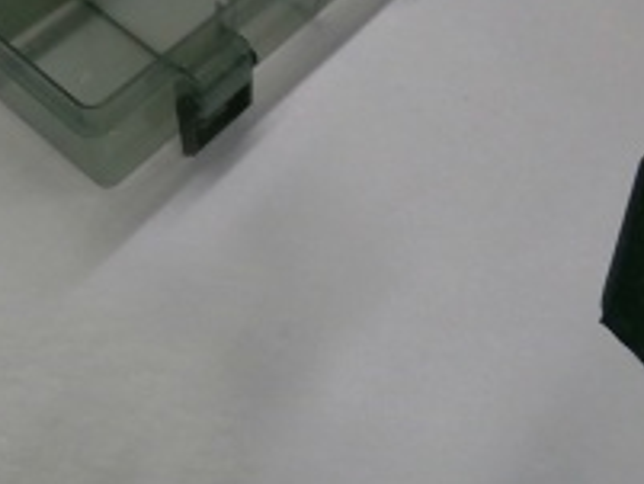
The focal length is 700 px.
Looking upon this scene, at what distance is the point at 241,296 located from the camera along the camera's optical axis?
0.620 feet

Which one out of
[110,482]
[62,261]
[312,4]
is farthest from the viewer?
[312,4]

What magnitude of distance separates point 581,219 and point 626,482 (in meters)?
0.075

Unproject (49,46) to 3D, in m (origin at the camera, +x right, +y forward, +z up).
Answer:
(-0.088, 0.214, 0.063)

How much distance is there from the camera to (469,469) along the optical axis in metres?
0.180

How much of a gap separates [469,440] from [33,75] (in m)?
0.142

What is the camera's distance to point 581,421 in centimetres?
19.2

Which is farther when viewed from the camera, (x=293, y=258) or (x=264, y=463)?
(x=293, y=258)

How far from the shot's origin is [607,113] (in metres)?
0.239

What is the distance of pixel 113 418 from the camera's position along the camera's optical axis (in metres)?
0.168

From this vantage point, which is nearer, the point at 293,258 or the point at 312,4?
the point at 293,258

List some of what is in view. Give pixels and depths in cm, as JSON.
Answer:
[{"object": "black latch", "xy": [216, 116], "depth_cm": 19.5}]

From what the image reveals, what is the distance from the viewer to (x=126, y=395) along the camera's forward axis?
0.562 ft

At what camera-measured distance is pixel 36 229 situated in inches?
7.35

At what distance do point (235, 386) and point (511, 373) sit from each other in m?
0.074

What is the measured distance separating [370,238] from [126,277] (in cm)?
7.0

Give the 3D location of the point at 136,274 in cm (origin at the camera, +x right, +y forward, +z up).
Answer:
(-5.1, 18.6, -0.9)

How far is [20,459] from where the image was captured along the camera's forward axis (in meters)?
0.160
